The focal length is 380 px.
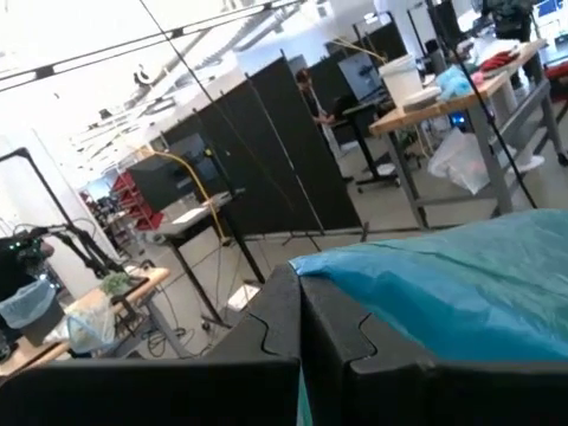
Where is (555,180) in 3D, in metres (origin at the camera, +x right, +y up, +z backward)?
(1.986, 0.238, -2.867)

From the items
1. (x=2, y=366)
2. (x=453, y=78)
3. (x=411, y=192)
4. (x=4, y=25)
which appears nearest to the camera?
(x=2, y=366)

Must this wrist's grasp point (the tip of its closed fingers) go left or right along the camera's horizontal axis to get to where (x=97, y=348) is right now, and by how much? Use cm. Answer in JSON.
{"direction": "left", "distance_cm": 97.7}

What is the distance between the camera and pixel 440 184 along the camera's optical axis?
2981 mm

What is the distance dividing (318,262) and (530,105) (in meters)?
3.164

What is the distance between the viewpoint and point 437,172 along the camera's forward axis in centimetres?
271.9

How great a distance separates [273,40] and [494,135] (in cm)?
315.8

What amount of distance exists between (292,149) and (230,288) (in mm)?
1415

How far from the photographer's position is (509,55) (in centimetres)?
264.0

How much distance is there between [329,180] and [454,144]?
1198 mm

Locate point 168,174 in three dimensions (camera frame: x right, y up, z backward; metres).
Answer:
(-0.824, 0.273, -2.701)

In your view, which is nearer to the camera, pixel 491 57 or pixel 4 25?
pixel 491 57

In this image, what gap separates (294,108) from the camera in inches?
133.69

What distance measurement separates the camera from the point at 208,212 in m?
2.887

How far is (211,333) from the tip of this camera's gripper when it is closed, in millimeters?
3118

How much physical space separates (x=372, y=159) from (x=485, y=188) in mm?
2023

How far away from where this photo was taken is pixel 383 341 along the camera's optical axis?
0.207 ft

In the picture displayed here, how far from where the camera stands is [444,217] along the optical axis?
3139mm

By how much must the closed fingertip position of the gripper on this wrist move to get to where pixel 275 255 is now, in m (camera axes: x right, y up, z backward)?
(-0.105, -0.430, -3.995)

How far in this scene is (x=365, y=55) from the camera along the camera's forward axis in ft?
12.784

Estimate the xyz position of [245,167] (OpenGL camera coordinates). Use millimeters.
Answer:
(-415, 486, -4099)

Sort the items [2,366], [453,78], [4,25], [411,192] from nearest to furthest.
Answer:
[2,366] → [453,78] → [411,192] → [4,25]

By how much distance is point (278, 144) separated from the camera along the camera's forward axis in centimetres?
369.7

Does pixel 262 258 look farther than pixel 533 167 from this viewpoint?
Yes

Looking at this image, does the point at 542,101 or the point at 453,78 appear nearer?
the point at 453,78

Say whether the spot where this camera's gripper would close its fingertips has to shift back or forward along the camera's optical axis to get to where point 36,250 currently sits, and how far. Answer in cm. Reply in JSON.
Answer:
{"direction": "forward", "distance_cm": 238.0}

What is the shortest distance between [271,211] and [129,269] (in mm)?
1995
